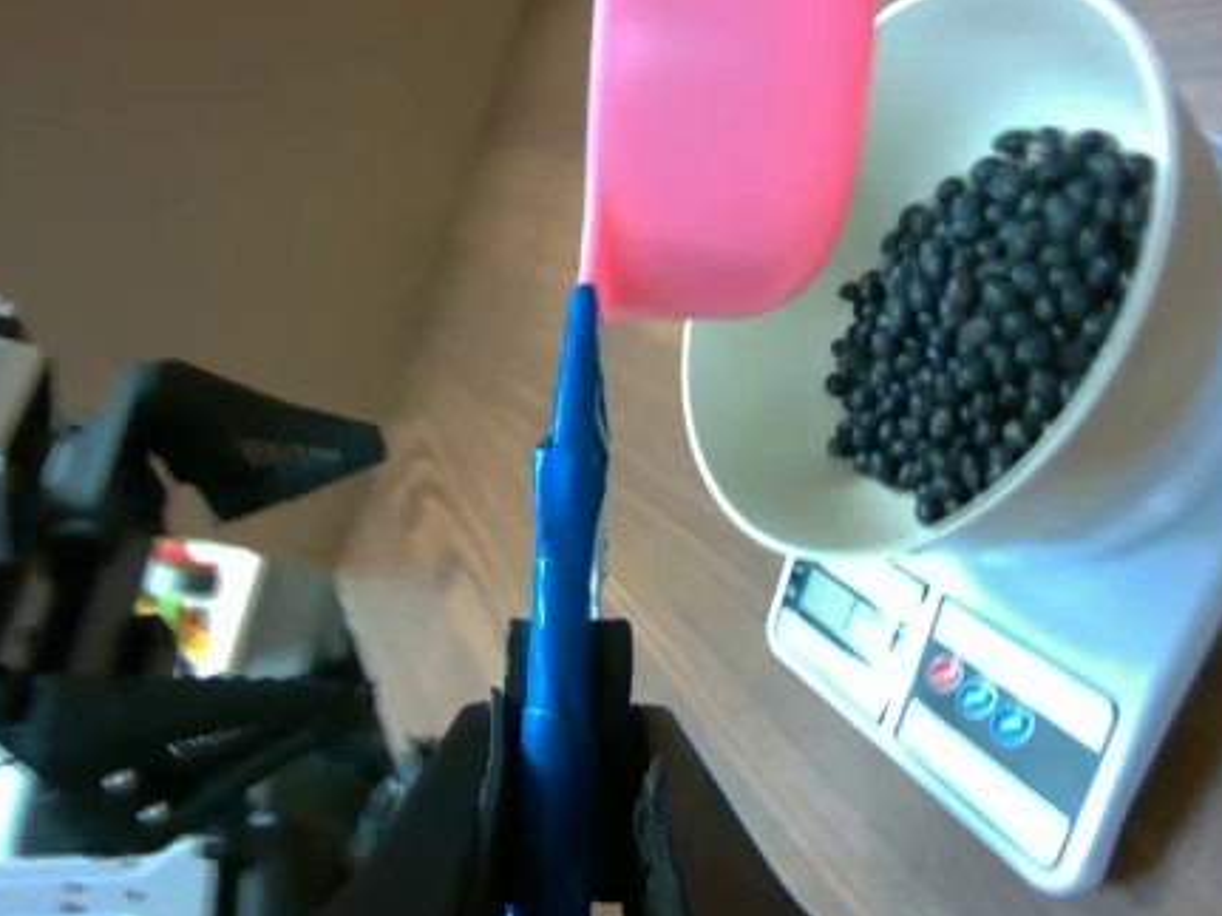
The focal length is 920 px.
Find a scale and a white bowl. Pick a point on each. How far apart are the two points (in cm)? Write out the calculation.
Scale: at (1007, 656), depth ≈ 27.9 cm
White bowl: at (1013, 49), depth ≈ 26.5 cm
Difference across the image ≈ 18.0 cm
Depth difference = 27.9 − 26.5 = 1.4 cm
Straight-line distance = √(difference across the image² + depth difference²) = √(18.0² + 1.4²) = 18.1 cm
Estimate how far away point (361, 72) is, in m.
0.91
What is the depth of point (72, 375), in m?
0.89
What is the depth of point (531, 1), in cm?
92.9
